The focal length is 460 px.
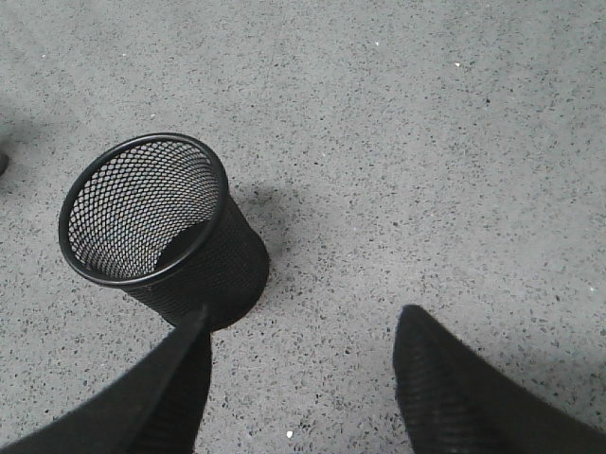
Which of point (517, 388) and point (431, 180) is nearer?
point (517, 388)

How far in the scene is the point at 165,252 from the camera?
1.072 ft

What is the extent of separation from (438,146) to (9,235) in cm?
33.8

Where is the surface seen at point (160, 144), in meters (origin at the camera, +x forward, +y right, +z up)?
(0.258, -0.081, 0.041)

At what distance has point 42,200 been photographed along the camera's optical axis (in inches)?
15.03

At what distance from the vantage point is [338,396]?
0.861ft

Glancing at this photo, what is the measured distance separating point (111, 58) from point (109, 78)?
2.9 centimetres

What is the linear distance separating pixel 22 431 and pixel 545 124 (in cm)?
39.5

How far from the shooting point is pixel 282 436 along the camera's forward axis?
0.847 ft

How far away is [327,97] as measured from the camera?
0.376 metres

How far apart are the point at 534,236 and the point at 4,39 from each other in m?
0.563

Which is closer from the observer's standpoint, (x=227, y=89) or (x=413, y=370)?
(x=413, y=370)

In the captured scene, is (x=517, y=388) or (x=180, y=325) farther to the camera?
(x=180, y=325)

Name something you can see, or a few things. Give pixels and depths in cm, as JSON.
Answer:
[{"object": "bucket", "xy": [155, 227], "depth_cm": 31.1}]

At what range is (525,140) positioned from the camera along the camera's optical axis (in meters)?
0.319

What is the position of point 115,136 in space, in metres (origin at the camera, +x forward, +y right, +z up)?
(0.402, -0.164, 0.069)

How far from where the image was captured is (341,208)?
32.2 centimetres

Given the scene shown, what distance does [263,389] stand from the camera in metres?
0.272
